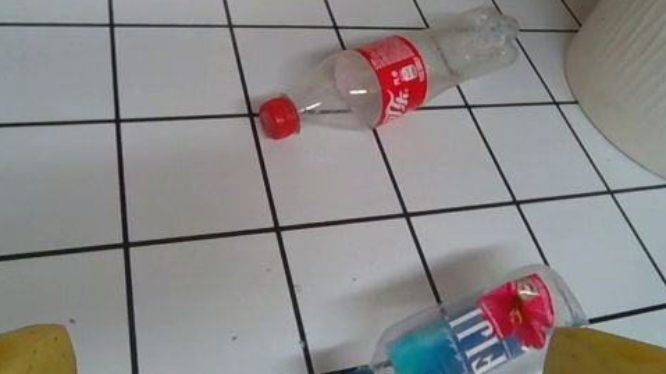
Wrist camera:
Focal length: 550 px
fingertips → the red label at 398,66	346 mm
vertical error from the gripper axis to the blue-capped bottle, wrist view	160 mm down
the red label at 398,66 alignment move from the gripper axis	70 mm right, 54 mm down
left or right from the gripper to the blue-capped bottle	Right
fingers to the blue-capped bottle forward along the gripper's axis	148 mm
